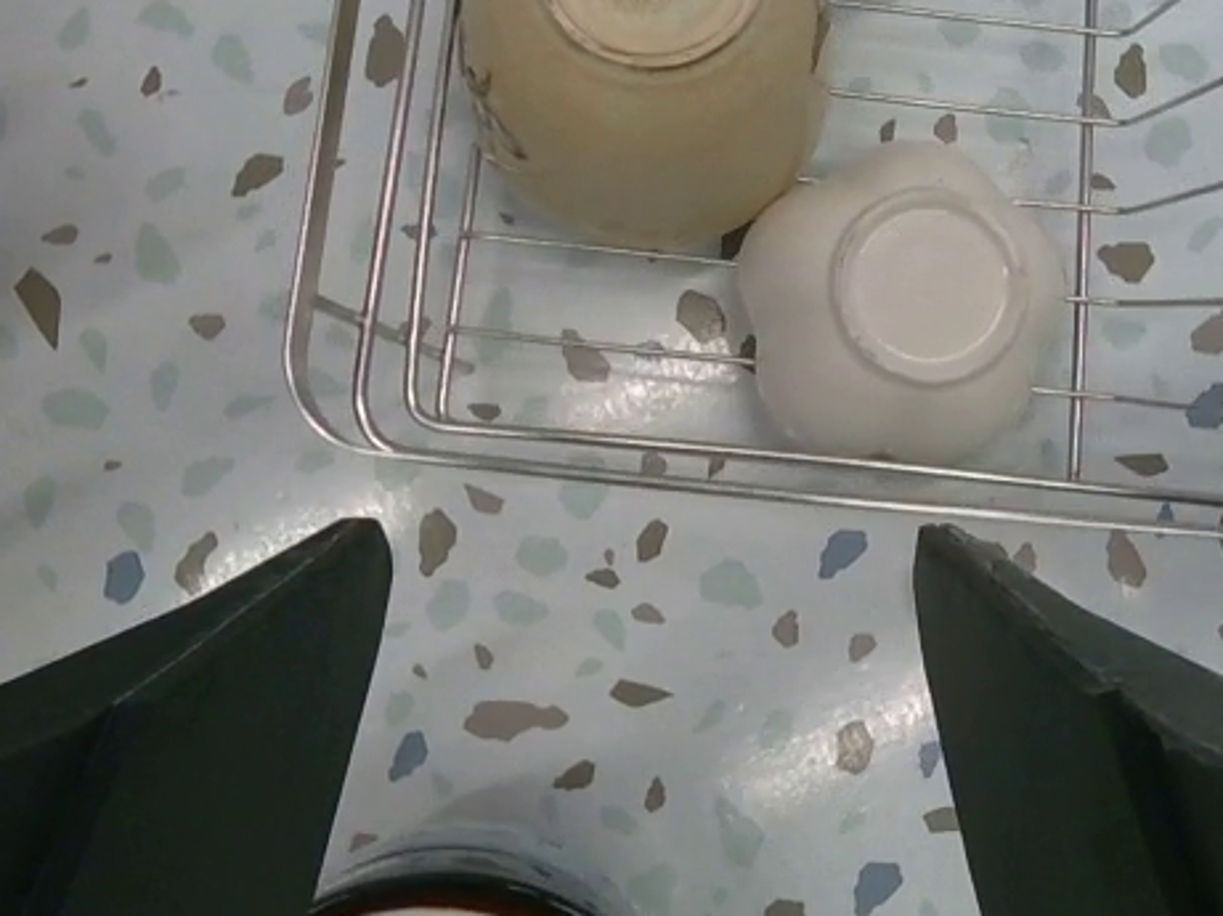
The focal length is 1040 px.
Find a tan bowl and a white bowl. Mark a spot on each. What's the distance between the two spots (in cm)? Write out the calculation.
Tan bowl: pixel (645, 17), depth ≈ 26.1 cm
White bowl: pixel (905, 296), depth ≈ 27.8 cm
Gap in the image plane ≈ 9.8 cm
Depth gap = 27.8 − 26.1 = 1.7 cm
Total distance = √(gap in the image plane² + depth gap²) = √(9.8² + 1.7²) = 9.9 cm
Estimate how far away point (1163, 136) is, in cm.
36.2
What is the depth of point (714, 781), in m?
0.32
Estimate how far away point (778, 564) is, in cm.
33.1
